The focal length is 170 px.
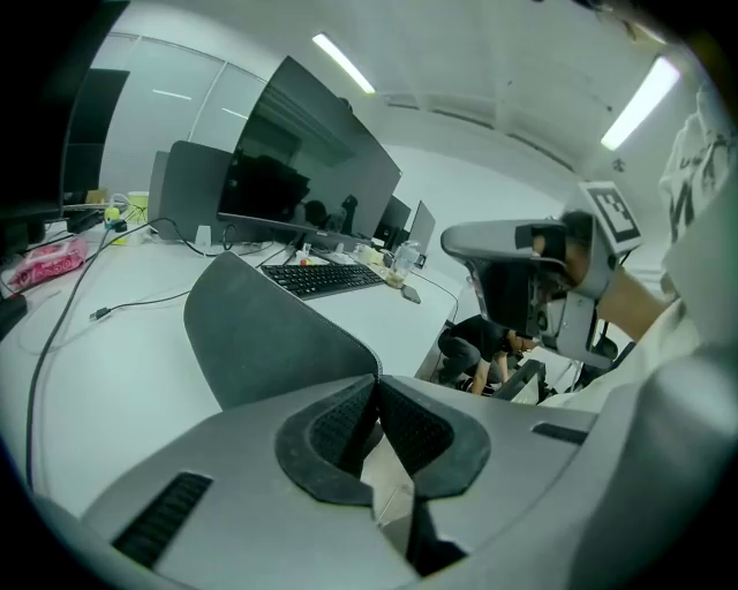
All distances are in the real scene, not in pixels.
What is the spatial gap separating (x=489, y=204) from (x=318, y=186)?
2897 millimetres

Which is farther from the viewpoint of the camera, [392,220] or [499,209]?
[499,209]

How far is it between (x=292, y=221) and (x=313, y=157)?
0.566ft

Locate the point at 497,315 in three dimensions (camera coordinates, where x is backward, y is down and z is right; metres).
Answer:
(-0.156, 0.022, 0.129)

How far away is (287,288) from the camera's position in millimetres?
328

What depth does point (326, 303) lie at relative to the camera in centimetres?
37.9

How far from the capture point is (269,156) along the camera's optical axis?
0.893 ft

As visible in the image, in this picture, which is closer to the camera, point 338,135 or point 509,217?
point 338,135

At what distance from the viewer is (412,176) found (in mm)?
2710

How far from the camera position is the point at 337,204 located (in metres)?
0.51

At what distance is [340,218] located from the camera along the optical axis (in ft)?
1.82

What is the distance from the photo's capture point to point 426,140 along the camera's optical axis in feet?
8.19

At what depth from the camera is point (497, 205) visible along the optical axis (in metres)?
2.18

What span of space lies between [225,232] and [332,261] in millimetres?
390

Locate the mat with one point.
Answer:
(271, 334)

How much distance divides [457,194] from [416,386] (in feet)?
10.42

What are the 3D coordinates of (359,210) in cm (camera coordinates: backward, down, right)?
(-60.1, -30.5, -4.6)

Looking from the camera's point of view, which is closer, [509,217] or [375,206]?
[375,206]
